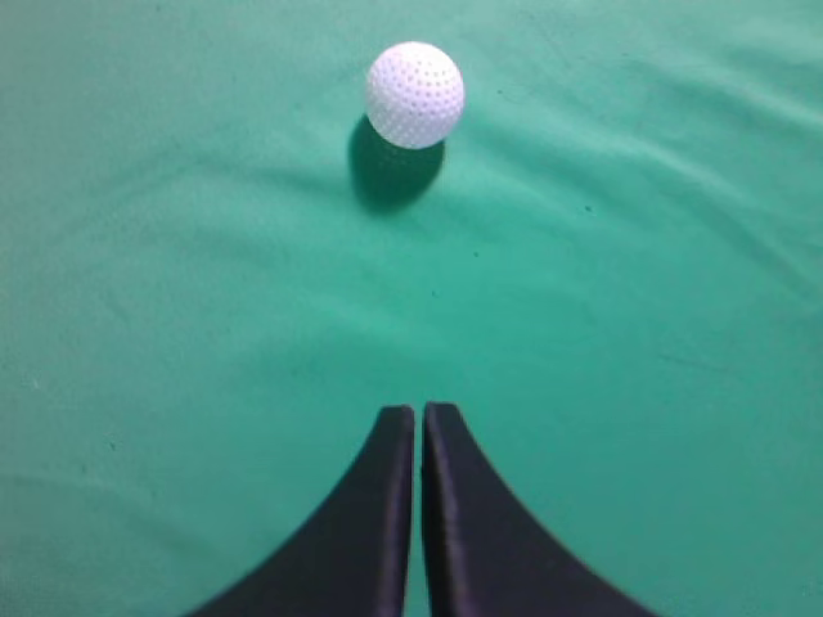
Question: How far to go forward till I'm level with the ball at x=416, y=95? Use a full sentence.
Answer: Only counting the approach direction, the ball at x=416, y=95 is forward of the fingertip plane by 14.6 centimetres.

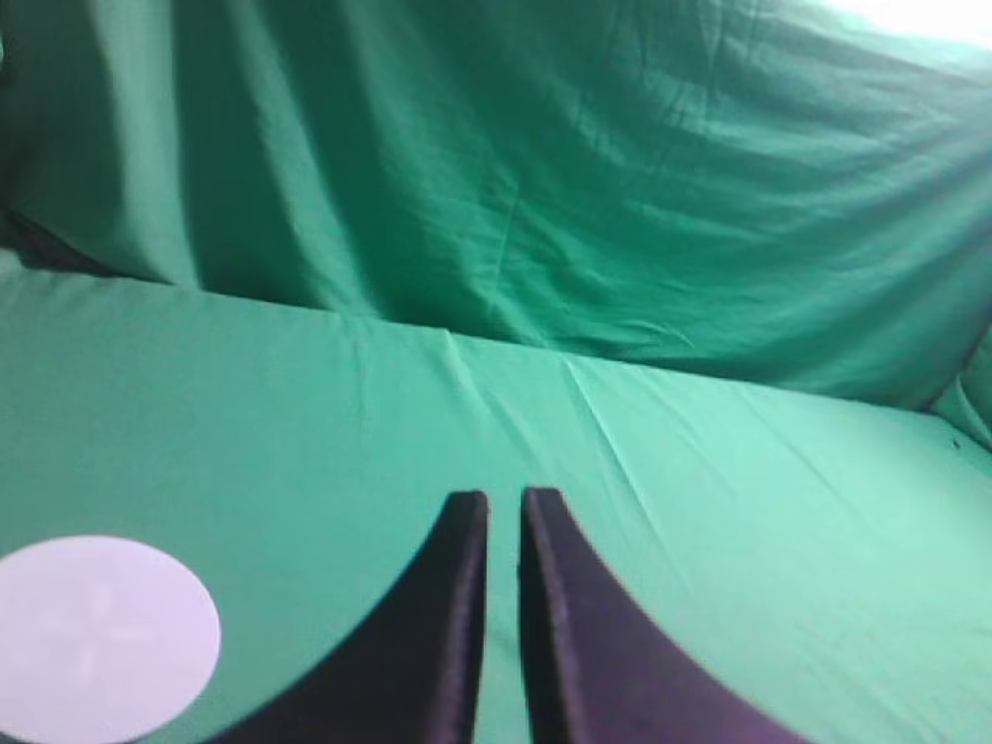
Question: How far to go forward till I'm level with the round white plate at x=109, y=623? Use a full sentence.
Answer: Only counting the approach direction, the round white plate at x=109, y=623 is forward of the fingertip plane by 19.8 centimetres.

